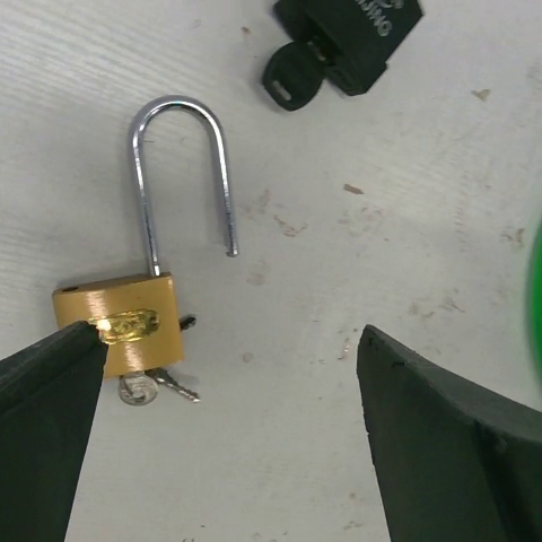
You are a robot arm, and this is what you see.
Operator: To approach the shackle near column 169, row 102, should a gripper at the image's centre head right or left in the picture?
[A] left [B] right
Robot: A
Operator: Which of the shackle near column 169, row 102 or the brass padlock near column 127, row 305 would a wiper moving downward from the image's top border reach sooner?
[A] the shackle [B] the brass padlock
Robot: A
